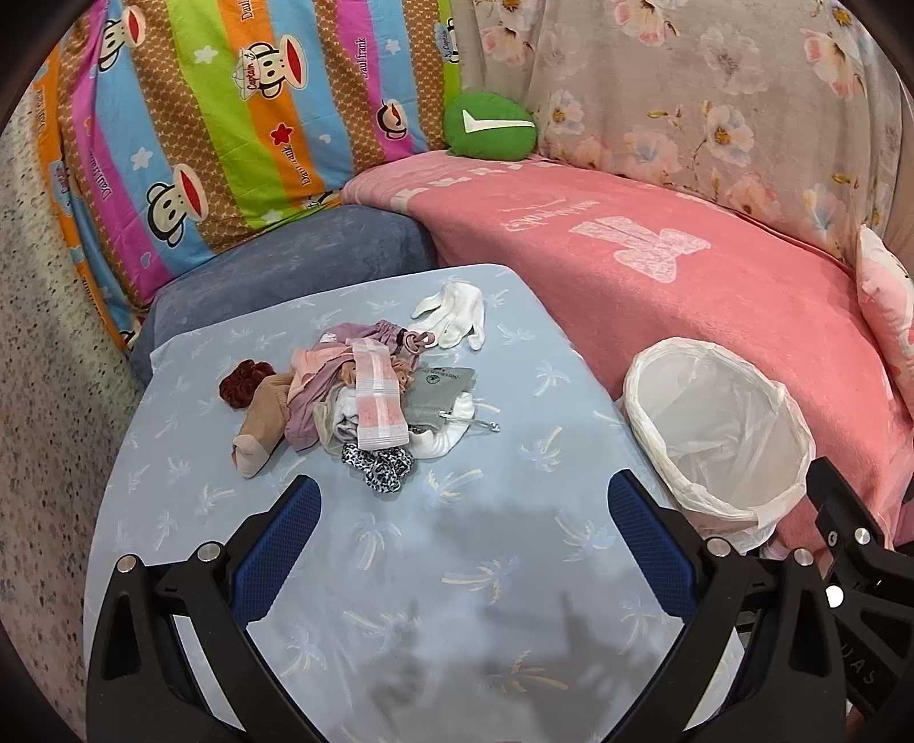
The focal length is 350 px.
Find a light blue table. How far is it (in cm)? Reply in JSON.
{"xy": [457, 571], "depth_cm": 23.3}
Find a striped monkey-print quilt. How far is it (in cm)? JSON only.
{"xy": [228, 115], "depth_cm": 56.2}
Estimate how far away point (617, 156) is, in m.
0.913
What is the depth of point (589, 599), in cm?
20.7
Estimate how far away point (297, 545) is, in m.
0.088
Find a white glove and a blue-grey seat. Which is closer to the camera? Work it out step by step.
White glove: pixel (453, 313), depth: about 44.1 cm
Blue-grey seat: pixel (285, 268), depth: about 67.9 cm
Depths: 44.1 < 67.9
Answer: white glove
